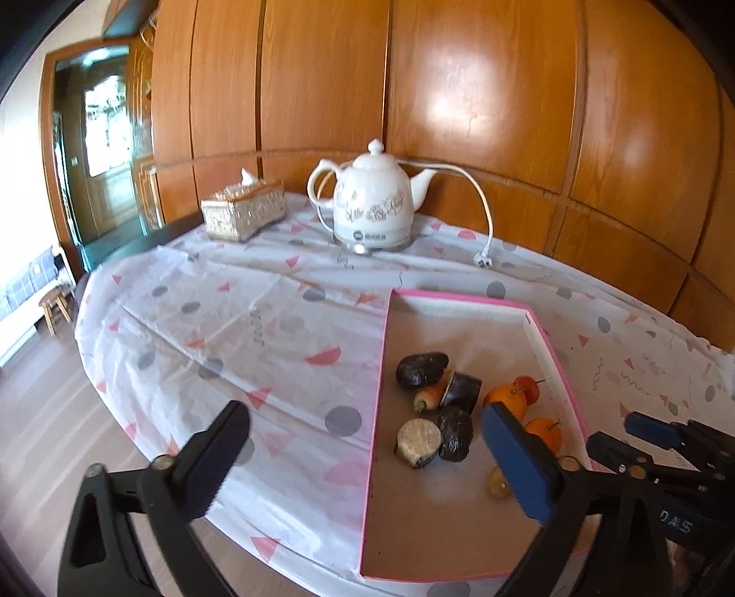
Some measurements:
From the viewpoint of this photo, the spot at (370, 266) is 43.1 cm away.
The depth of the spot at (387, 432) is 21.8 cm.
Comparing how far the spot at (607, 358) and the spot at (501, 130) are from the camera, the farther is the spot at (501, 130).
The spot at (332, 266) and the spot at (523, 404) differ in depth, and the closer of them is the spot at (523, 404).
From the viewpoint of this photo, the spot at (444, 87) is 39.2 cm away.
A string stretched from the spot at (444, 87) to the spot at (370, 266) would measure 39.9 cm.
